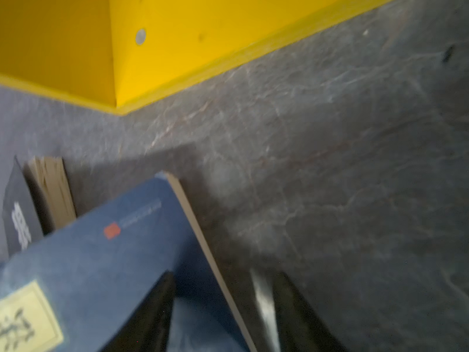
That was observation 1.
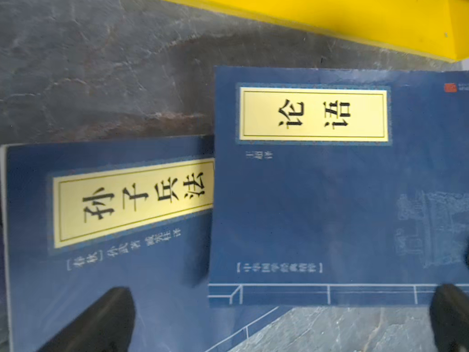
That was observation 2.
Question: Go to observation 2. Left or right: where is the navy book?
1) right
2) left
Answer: 1) right

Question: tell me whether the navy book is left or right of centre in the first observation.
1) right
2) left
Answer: 2) left

